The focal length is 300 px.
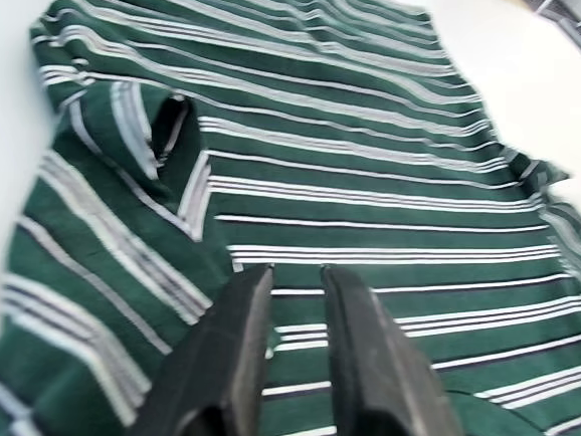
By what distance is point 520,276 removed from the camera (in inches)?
7.77

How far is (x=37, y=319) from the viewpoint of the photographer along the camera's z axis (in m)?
0.10

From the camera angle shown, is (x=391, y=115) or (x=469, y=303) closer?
(x=469, y=303)

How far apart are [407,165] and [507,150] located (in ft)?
0.38

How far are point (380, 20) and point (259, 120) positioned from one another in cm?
22.3

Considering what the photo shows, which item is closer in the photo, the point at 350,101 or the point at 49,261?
the point at 49,261

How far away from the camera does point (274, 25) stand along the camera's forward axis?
0.803ft

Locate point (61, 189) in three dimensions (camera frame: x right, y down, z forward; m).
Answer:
(-0.091, -0.011, 0.122)

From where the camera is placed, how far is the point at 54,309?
10.0 centimetres

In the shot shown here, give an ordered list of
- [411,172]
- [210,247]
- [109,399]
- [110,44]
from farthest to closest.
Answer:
[411,172], [110,44], [210,247], [109,399]

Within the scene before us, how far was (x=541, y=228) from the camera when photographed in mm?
237

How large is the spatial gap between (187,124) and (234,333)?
0.12 meters

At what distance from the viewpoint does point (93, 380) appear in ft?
0.31

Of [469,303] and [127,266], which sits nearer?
[127,266]

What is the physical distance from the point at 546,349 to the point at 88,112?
266 mm

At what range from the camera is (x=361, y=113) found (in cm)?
22.9

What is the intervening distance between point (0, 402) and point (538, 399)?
23.1 centimetres

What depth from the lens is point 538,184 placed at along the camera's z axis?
0.25 meters

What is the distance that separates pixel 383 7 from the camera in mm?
341

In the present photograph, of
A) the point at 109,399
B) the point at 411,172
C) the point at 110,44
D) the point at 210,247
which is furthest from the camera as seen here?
the point at 411,172

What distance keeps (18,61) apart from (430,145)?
0.843 feet

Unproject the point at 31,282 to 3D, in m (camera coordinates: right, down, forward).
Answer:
(-0.089, 0.022, 0.102)

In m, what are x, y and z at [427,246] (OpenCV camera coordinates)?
(0.082, 0.017, 0.181)
